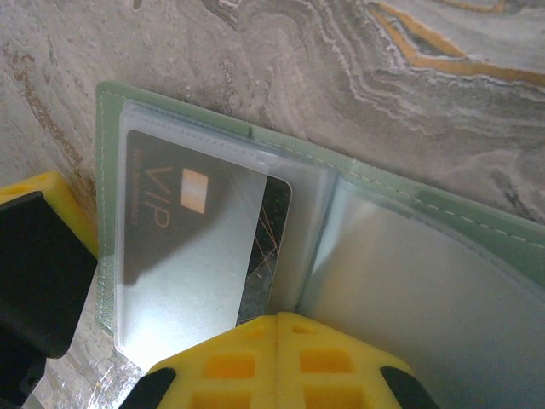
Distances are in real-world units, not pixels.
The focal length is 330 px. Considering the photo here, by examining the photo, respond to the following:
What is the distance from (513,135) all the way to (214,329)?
0.316ft

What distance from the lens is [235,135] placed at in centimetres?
9.3

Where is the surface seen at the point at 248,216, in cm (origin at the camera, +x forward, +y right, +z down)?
(9.2, -0.7, 0.3)

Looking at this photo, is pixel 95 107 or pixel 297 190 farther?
pixel 95 107

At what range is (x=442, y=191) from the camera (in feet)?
0.23

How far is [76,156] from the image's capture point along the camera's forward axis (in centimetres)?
14.0

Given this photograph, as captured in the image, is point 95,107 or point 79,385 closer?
point 95,107

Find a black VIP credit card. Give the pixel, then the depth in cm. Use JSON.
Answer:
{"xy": [170, 221], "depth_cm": 10.8}

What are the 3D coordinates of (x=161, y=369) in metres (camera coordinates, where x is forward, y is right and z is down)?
(0.064, -0.022, 0.032)

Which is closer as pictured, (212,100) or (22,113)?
(212,100)

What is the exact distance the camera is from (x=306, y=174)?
0.268ft

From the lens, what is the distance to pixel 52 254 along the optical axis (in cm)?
11.3

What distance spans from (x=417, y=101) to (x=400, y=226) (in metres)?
0.03

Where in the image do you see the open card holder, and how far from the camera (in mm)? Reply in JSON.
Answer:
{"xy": [425, 290], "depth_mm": 74}

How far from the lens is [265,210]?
8.9 centimetres

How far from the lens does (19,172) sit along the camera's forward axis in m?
0.17

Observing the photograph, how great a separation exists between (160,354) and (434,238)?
11.1 centimetres

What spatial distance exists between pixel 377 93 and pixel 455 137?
0.02 m

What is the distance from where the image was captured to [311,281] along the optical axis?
89mm
